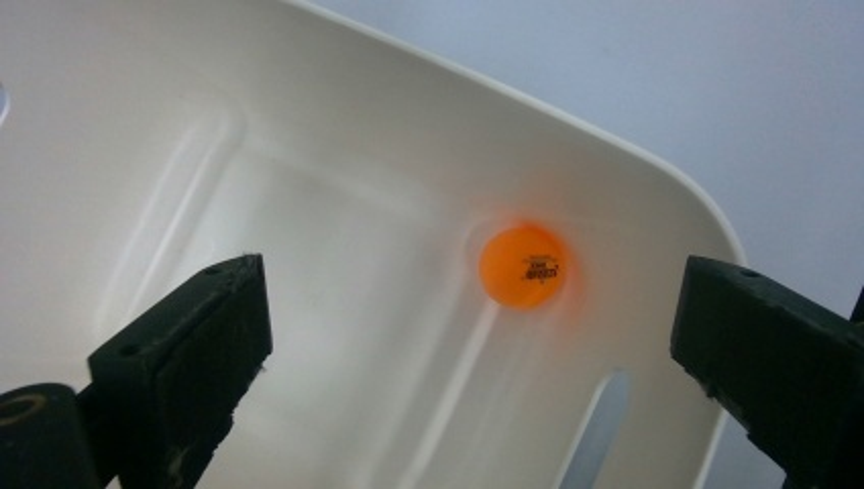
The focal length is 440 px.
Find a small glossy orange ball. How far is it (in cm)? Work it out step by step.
Location: (522, 265)
Endpoints: (495, 237), (554, 296)
Apparent size = √((554 − 495)² + (296 − 237)²) = 83 px
Physical size ≈ 4.4 cm
Distance = focal length × physical size ÷ apparent size = 440 × 4.4 ÷ 83 = 23.3 cm
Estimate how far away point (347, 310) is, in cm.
25.0
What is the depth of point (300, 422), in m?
0.249
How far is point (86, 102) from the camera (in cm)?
20.1
